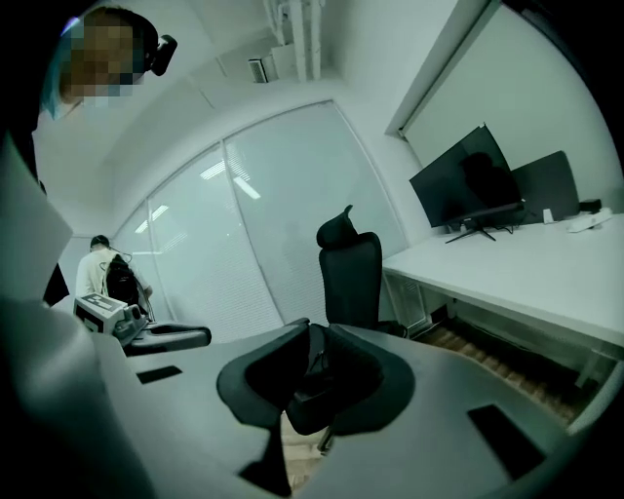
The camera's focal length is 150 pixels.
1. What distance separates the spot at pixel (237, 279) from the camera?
Around 1197 mm.
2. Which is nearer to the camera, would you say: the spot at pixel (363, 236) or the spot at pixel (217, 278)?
That's the spot at pixel (363, 236).
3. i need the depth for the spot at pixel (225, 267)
Estimated at 1204 mm.
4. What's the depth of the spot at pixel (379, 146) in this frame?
About 1181 mm.
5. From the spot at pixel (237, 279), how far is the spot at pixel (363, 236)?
About 1095 mm, straight-line.
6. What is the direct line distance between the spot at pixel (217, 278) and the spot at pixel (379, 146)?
Looks like 1975 mm.
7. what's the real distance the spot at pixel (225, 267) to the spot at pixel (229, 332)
The distance is about 630 mm.
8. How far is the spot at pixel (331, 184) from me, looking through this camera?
About 1203 mm.
